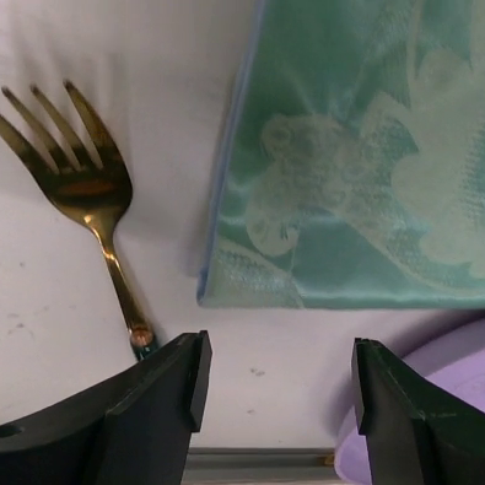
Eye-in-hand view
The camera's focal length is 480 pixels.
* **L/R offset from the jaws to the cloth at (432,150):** Right by 45 millimetres.
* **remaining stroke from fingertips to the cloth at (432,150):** 39 millimetres.
